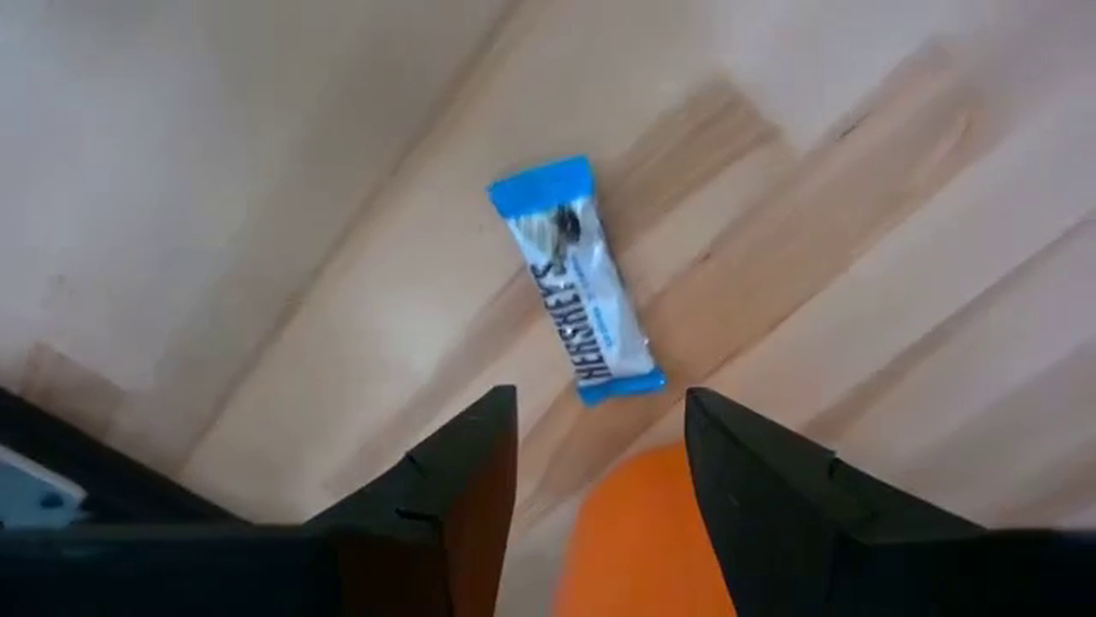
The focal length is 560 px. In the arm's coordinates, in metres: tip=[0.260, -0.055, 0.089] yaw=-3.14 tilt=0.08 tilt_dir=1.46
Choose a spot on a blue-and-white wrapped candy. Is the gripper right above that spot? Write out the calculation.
Blue-and-white wrapped candy: at (574, 307)
Where the gripper would land: (586, 265)
Error right in the picture ≈ -0.003 m
Error up in the picture ≈ -0.016 m
Picture right, in the arm's axes = (cos(yaw), sin(yaw)) = (cos(-3.14), sin(-3.14)) = (-1.000, -0.002)
Picture up, in the arm's axes = (-sin(yaw), cos(yaw)) = (0.002, -1.000)
Move = error right * picture right + error up * picture up = -0.003 * (-1.000, -0.002) + (-0.016) * (0.002, -1.000) = (0.003, 0.016) m
Goal = tip + move = (0.260, -0.055) + (0.003, 0.016) = (0.263, -0.039) m
Length of the move = sqrt(0.003^2 + 0.016^2) = 0.016 m
Lined up (within 0.02 m)? 0.016 < 0.02, so yes
